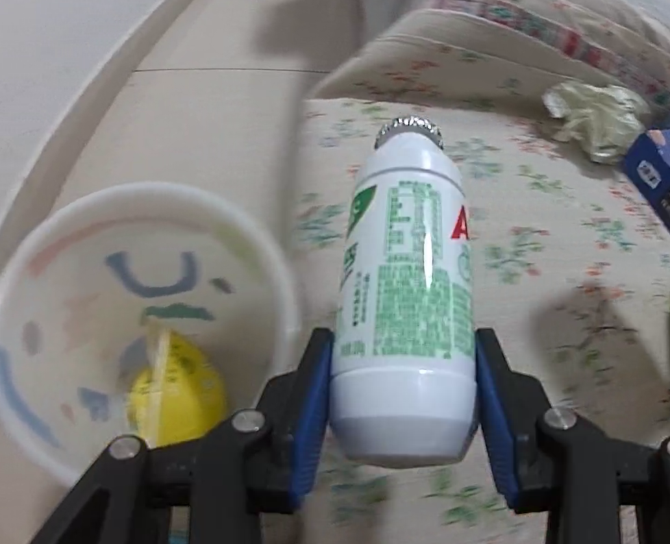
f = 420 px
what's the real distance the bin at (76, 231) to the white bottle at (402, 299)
233 millimetres

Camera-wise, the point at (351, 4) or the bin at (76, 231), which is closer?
the bin at (76, 231)

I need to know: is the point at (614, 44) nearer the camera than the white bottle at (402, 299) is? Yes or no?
no

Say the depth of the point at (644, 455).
62 millimetres

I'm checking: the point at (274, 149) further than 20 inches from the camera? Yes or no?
yes

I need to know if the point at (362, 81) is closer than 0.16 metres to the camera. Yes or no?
no

